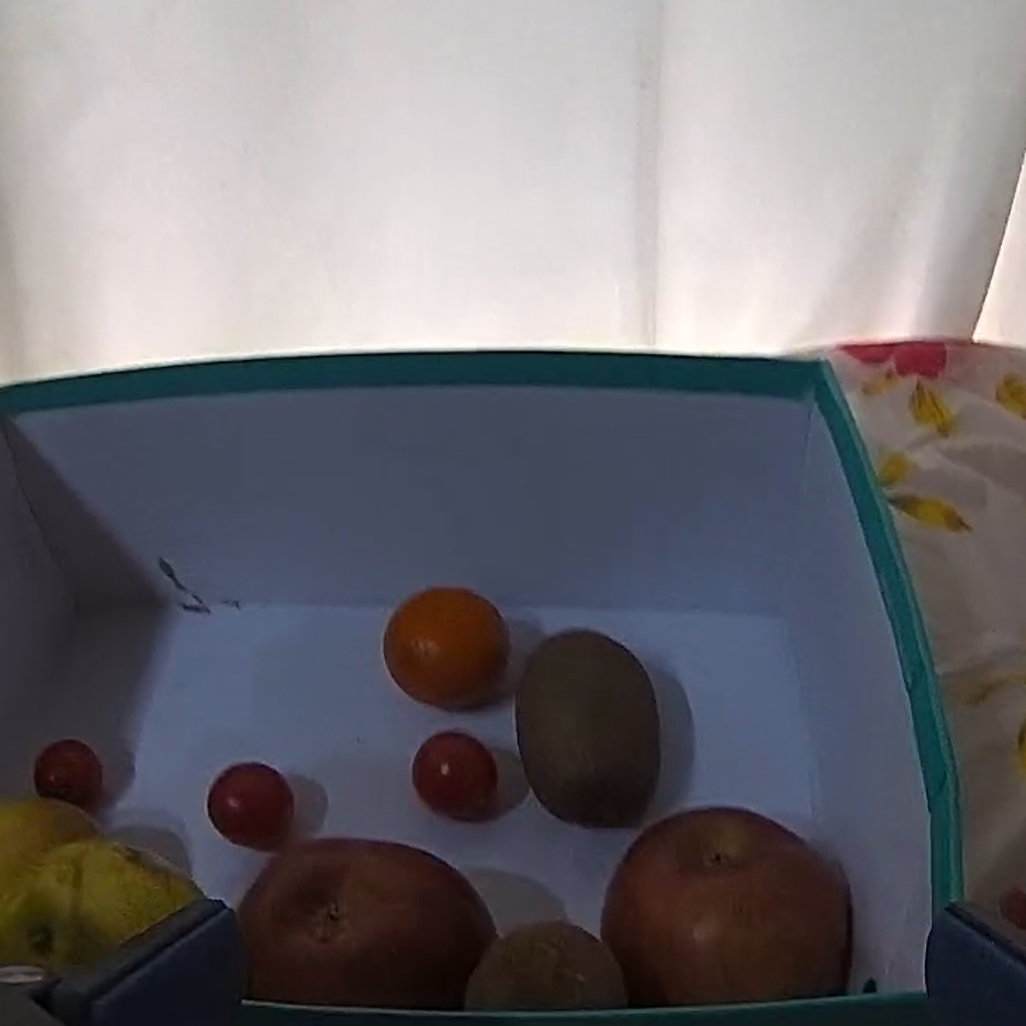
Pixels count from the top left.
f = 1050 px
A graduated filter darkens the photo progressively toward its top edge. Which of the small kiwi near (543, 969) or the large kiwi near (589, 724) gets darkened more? the large kiwi
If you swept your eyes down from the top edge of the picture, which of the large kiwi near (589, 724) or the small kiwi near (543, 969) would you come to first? the large kiwi
